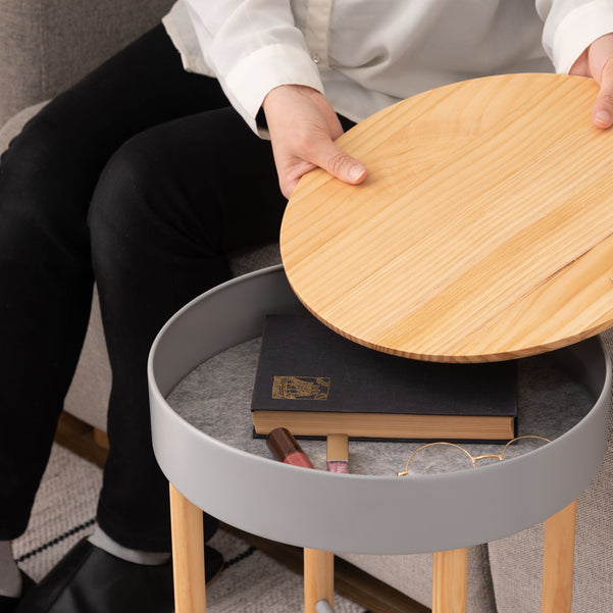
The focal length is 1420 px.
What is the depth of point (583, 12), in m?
1.46
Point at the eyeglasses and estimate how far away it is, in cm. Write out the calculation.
Pixel: (461, 455)
Edge pixels: (398, 473), (549, 441)
Size in pixels = √((549 - 398)² + (473 - 441)²) = 154 px
Physical size ≈ 12.8 cm
Depth = focal length × physical size / size in pixels = 1420 × 12.8 / 154 = 118.0 cm
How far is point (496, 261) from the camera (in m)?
1.19
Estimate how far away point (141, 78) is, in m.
1.76
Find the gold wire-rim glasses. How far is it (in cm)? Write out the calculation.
Pixel: (467, 453)
Edge pixels: (406, 461), (551, 441)
Size in pixels = √((551 - 406)² + (461 - 441)²) = 146 px
Physical size ≈ 12.1 cm
Depth = focal length × physical size / size in pixels = 1420 × 12.1 / 146 = 117.7 cm
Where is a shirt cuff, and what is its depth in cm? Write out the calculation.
Pixel: (268, 79)
Edge pixels: (230, 101), (308, 55)
Size in pixels = √((308 - 230)² + (101 - 55)²) = 91 px
Physical size ≈ 9.0 cm
Depth = focal length × physical size / size in pixels = 1420 × 9.0 / 91 = 140.4 cm
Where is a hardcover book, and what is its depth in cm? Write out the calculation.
Pixel: (374, 390)
Edge pixels: (256, 371), (515, 410)
Size in pixels = √((515 - 256)² + (410 - 371)²) = 262 px
Physical size ≈ 22.1 cm
Depth = focal length × physical size / size in pixels = 1420 × 22.1 / 262 = 119.8 cm
